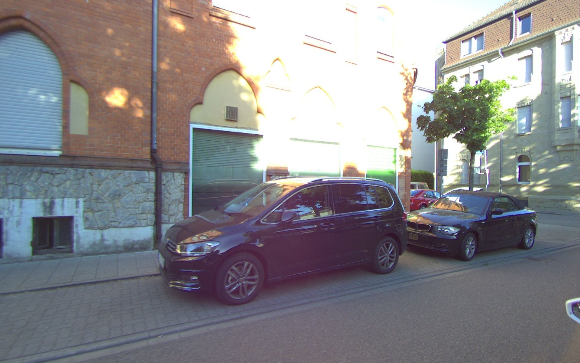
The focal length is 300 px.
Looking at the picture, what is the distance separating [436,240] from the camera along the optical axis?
6.41 m

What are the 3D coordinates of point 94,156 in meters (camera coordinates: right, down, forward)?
(-3.94, -0.52, 5.94)

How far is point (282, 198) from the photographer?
4.36 m

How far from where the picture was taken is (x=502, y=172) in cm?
2344

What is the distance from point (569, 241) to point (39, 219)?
13.1 m

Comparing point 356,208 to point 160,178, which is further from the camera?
point 160,178

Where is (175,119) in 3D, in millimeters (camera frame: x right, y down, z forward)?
(-2731, -1438, 6952)

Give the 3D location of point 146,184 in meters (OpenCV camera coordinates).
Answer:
(-3.07, 0.02, 6.28)

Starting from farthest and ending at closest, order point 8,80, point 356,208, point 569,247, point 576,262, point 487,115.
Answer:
point 487,115 > point 569,247 > point 576,262 > point 8,80 > point 356,208

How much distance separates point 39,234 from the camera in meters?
5.62

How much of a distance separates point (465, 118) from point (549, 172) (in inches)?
469

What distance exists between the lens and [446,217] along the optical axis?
651cm

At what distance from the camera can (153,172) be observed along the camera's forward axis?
21.7 ft

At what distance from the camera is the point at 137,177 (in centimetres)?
624

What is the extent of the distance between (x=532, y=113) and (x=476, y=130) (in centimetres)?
1133

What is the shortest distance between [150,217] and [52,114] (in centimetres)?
263

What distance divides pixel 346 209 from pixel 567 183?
76.4 ft

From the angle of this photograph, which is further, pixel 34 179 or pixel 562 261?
pixel 562 261

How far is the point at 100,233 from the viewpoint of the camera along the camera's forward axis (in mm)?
5958

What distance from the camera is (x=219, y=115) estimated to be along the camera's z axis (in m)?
7.48

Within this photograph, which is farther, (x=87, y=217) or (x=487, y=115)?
(x=487, y=115)

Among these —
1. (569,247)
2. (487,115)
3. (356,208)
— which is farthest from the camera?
(487,115)

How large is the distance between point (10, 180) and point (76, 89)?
6.43 feet
